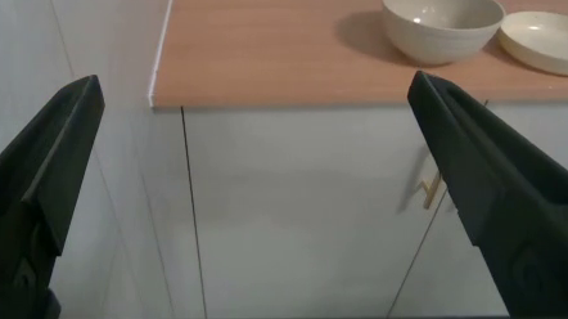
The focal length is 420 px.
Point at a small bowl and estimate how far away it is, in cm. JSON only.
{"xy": [441, 17], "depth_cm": 57.5}
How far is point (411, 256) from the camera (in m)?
0.75
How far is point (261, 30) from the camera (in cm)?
60.2
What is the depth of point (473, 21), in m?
0.56
